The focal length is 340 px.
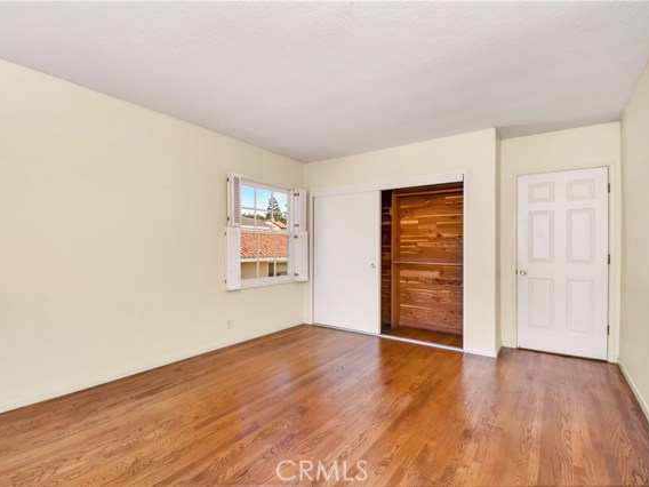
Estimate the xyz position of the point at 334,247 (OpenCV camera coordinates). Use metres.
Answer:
(0.13, 0.06, 4.94)

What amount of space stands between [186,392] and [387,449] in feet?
5.39

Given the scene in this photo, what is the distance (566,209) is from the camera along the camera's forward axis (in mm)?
3823

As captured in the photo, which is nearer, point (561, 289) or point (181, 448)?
point (181, 448)

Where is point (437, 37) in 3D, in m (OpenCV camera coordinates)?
(0.68, -1.26, 2.10)

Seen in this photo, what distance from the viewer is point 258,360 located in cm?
347

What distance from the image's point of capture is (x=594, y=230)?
12.1ft

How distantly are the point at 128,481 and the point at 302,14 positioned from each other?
2633 millimetres

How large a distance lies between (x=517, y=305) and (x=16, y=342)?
4.79 metres

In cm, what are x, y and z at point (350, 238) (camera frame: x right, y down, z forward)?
(35, -7, 479)

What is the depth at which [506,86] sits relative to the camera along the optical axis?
2.76 metres

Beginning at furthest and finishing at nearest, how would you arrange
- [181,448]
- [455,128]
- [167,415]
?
[455,128] → [167,415] → [181,448]

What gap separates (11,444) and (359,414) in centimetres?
218

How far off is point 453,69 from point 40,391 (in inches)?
153

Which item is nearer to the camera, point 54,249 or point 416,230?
point 54,249

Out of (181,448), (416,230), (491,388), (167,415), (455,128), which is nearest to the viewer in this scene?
(181,448)

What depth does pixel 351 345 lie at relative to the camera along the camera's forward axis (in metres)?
4.08

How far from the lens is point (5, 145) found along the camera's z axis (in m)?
2.29

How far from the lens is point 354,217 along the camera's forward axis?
473cm

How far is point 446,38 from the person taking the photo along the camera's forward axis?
83.2 inches

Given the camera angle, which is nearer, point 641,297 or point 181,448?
point 181,448

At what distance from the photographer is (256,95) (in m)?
2.87

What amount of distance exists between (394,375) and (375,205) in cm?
223
